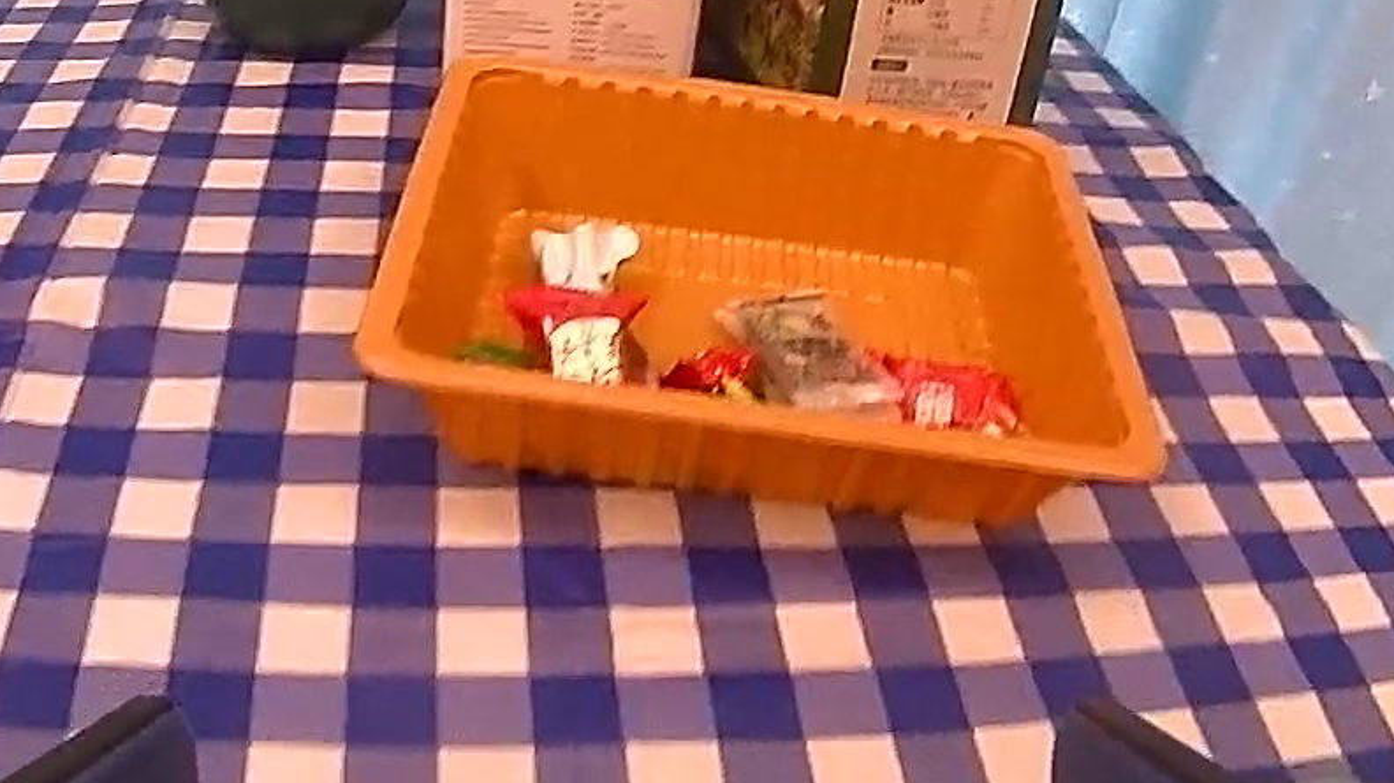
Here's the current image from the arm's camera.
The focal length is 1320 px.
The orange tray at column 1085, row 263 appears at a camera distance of 50.3cm.
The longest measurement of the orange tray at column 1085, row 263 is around 27.7cm.
